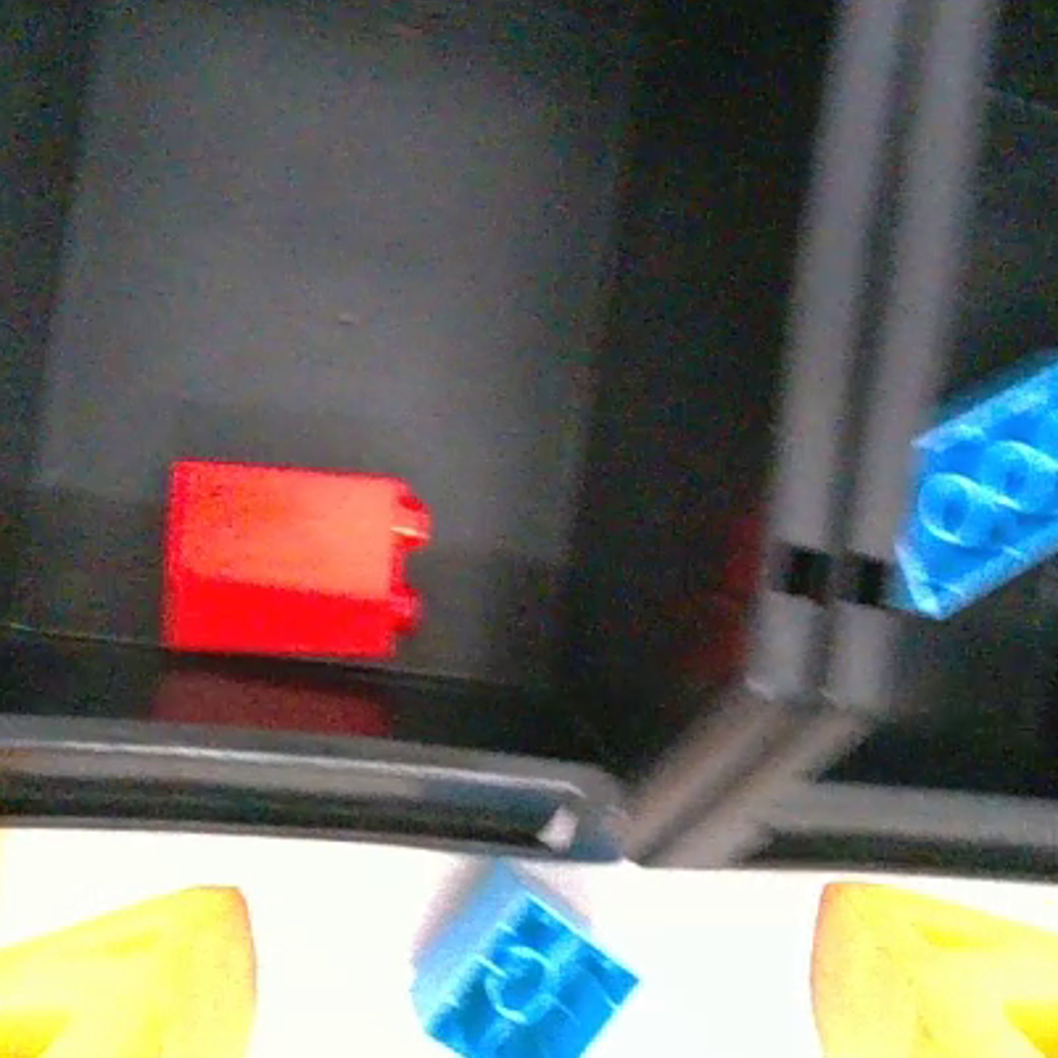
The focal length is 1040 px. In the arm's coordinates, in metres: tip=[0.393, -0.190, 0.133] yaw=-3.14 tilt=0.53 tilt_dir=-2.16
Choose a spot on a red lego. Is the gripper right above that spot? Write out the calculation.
Red lego: pixel (294, 560)
Going straight down, the gripper lands at: (388, 773)
Gap right in the image ≈ -0.011 m
Gap up in the image ≈ 0.032 m
Image right, in the arm's axes = (cos(yaw), sin(yaw)) = (cos(-3.14), sin(-3.14)) = (-1.000, -0.002)
Image up, in the arm's axes = (-sin(yaw), cos(yaw)) = (0.002, -1.000)
Move = gap right × image right + gap up × image up = -0.011 × (-1.000, -0.002) + 0.032 × (0.002, -1.000) = (0.011, -0.032) m
Goal = tip + move = (0.393, -0.190) + (0.011, -0.032) = (0.404, -0.222) m
Distance to move = √(0.011² + (-0.032)²) = 0.034 m
Lined up (within 0.02 m)? 0.034 ≥ 0.02, so no
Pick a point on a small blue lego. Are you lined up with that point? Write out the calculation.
Small blue lego: pixel (526, 982)
Going straight down, the gripper lands at: (388, 773)
Gap right in the image ≈ 0.033 m
Gap up in the image ≈ -0.051 m
Image right, in the arm's axes = (cos(yaw), sin(yaw)) = (cos(-3.14), sin(-3.14)) = (-1.000, -0.002)
Image up, in the arm's axes = (-sin(yaw), cos(yaw)) = (0.002, -1.000)
Move = gap right × image right + gap up × image up = 0.033 × (-1.000, -0.002) + (-0.051) × (0.002, -1.000) = (-0.033, 0.051) m
Goal = tip + move = (0.393, -0.190) + (-0.033, 0.051) = (0.360, -0.139) m
Distance to move = √((-0.033)² + 0.051²) = 0.061 m
Lined up (within 0.02 m)? 0.061 ≥ 0.02, so no
